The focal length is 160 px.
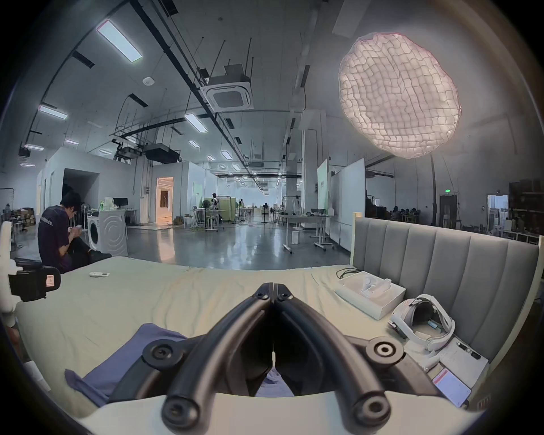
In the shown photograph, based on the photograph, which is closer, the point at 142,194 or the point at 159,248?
the point at 159,248

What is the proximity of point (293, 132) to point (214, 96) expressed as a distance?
15.472 ft

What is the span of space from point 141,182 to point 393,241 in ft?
28.085

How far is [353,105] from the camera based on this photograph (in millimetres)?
854

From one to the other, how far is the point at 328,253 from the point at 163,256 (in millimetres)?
3324

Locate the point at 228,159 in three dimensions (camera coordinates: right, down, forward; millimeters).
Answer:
(-2136, -2882, 7500)

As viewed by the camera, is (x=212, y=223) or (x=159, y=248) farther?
(x=212, y=223)

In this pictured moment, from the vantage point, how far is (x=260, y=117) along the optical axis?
6.127m

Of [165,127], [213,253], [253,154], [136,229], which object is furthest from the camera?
[253,154]

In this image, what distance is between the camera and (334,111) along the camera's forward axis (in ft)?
17.868

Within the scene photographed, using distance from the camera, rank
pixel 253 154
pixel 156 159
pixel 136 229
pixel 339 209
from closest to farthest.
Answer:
pixel 339 209
pixel 136 229
pixel 156 159
pixel 253 154

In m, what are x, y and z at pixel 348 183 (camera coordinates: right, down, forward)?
(1.628, -0.728, 3.161)

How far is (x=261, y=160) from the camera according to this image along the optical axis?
305.87 inches

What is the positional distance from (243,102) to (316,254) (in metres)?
3.699

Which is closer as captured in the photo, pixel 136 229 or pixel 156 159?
pixel 136 229

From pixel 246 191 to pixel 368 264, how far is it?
6.934 meters

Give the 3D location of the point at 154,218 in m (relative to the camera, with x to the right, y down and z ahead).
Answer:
(-5.593, 0.024, 6.419)

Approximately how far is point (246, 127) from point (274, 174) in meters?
2.616

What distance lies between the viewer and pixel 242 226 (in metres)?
6.465

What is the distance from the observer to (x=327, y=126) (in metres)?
6.070

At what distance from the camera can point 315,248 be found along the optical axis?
3.598m

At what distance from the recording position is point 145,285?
63.8 cm

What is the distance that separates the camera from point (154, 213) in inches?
252.47
